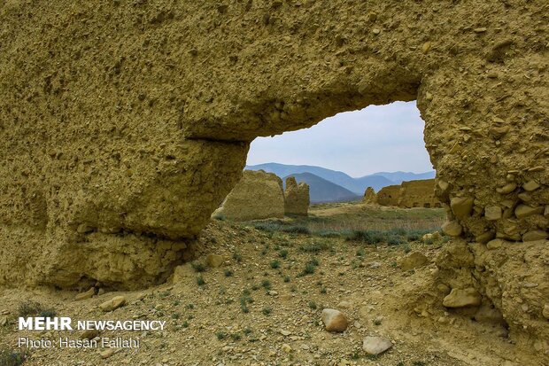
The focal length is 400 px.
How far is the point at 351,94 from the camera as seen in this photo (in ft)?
12.7

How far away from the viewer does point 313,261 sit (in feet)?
17.2

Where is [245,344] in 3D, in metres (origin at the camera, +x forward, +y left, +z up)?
(3.65, 0.26, -1.45)

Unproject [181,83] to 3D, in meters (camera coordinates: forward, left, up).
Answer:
(4.79, 1.11, 1.17)

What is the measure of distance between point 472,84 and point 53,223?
17.6ft

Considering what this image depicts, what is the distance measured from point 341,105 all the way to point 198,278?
2661 millimetres

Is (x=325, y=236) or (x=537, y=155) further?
(x=325, y=236)

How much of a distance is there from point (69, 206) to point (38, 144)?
129 centimetres

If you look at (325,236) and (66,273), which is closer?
(66,273)

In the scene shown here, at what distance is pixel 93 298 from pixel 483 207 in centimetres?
476

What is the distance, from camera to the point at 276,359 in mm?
3402

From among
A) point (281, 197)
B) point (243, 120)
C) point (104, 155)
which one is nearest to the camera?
point (243, 120)

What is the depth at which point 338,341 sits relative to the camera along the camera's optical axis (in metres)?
3.49

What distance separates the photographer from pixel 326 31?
12.9ft

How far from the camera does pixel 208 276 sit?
507 centimetres

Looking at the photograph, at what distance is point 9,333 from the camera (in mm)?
4734

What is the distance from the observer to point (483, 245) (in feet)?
10.8

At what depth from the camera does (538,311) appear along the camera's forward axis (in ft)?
9.22

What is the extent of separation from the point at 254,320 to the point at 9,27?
20.3 ft

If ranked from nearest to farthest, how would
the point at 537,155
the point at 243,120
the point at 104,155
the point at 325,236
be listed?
the point at 537,155 → the point at 243,120 → the point at 104,155 → the point at 325,236

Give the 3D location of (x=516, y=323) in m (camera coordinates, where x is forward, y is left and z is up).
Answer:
(2.93, -1.75, -1.01)

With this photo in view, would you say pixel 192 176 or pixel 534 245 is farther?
pixel 192 176

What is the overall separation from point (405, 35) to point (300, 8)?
1.16 metres
